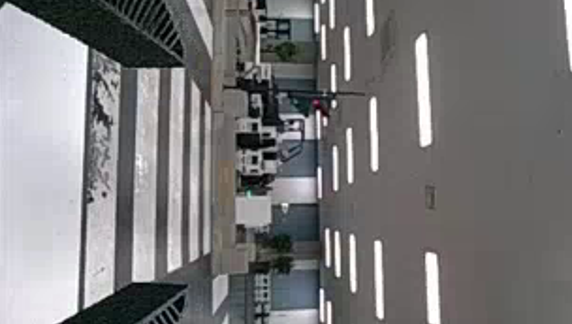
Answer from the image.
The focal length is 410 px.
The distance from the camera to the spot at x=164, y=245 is 13 ft.
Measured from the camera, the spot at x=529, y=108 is 8 ft away.
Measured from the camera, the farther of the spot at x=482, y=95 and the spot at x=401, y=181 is the spot at x=401, y=181.
